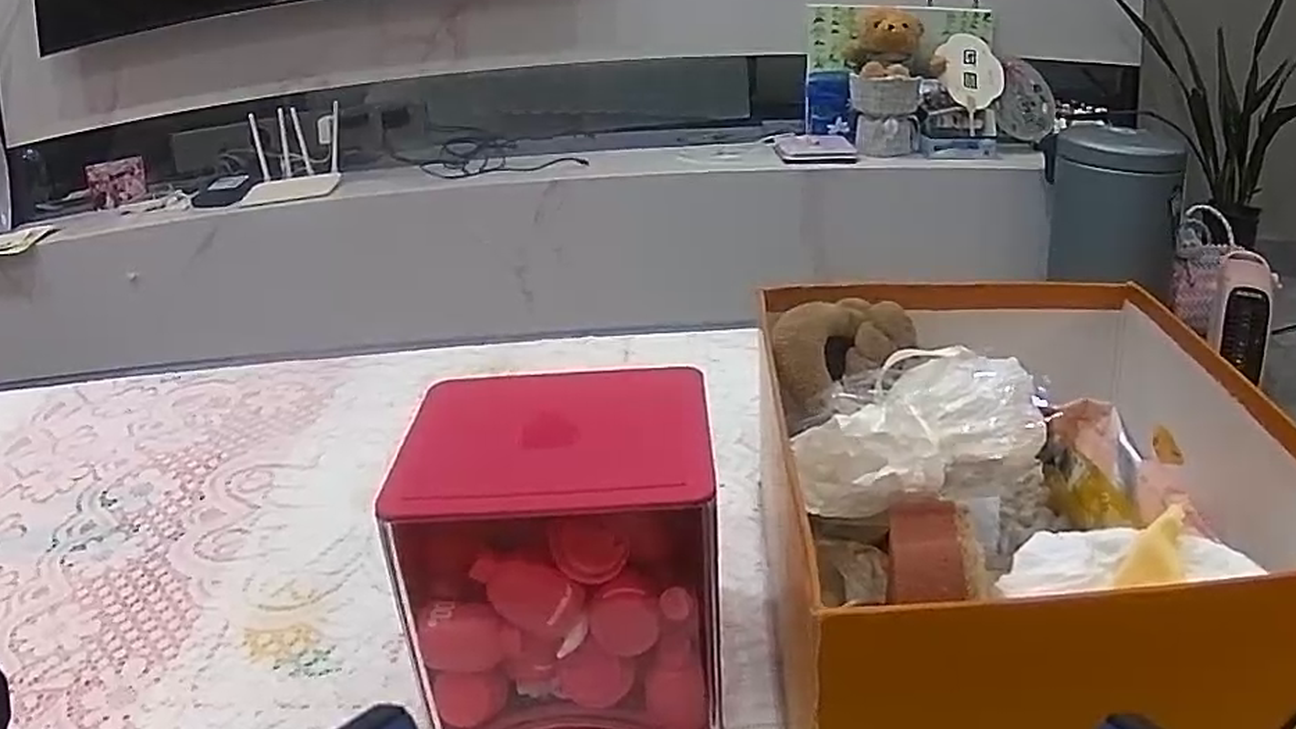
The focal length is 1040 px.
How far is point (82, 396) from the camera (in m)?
0.700
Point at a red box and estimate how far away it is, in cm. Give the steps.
Position in the image: (547, 508)
Edge pixels: (392, 576), (715, 563)
Size in the image = sqrt((715 - 392)^2 + (576 - 563)^2) = 323 px
Physical size: about 11.1 cm
Distance = focal length * physical size / size in the image = 1040 * 11.1 / 323 = 35.7 cm
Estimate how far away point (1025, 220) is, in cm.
188.6
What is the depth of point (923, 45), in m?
1.920
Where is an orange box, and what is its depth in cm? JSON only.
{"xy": [964, 710], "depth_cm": 29.3}
